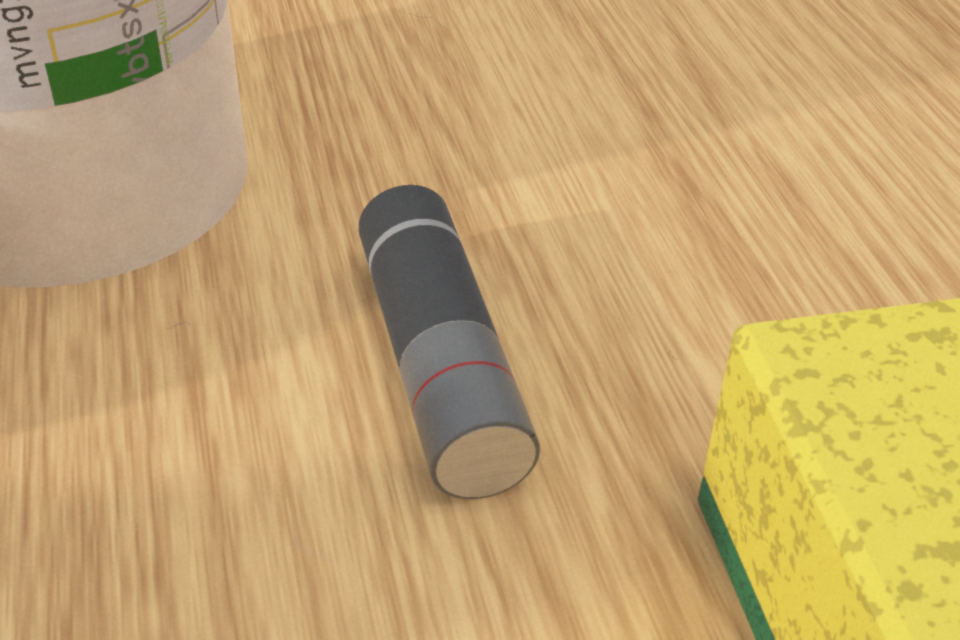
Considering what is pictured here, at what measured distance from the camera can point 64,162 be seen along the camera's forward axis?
0.225 meters

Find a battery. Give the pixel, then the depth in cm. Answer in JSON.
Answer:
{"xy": [446, 347], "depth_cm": 20.6}

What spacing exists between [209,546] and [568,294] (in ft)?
0.286

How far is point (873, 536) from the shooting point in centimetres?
15.1

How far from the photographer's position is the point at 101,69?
0.712ft

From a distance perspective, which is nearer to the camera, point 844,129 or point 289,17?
point 844,129

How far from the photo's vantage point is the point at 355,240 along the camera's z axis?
0.255 metres

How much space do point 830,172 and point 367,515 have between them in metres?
0.139

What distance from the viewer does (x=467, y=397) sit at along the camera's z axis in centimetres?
19.7

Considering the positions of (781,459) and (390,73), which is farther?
(390,73)

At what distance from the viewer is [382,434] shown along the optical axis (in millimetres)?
215

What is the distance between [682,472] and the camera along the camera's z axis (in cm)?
21.0

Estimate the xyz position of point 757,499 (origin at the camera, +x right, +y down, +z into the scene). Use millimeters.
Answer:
(40, 26, 177)

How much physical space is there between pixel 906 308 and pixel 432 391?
0.243 ft

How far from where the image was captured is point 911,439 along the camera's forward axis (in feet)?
0.535

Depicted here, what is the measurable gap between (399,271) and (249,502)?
49 mm

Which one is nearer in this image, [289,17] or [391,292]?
[391,292]

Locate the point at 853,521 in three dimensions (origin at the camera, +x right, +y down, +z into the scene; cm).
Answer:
(4.6, 2.5, 15.3)
